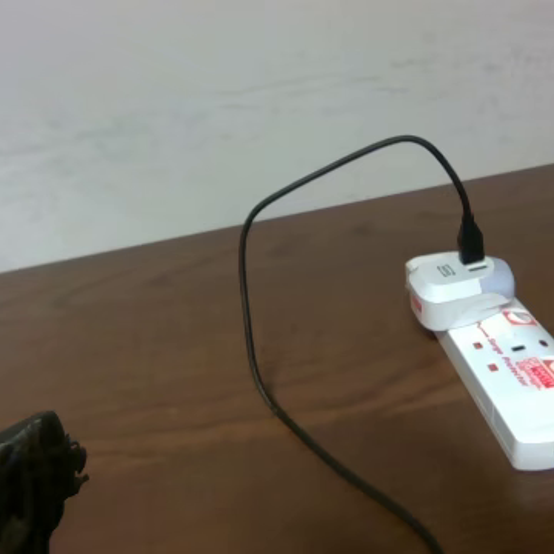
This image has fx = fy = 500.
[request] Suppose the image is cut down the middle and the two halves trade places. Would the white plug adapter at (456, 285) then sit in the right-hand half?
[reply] no
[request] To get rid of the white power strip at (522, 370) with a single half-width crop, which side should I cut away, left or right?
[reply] right
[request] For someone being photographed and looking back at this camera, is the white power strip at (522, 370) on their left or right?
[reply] left
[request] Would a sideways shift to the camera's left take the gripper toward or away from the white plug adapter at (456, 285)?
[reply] away from
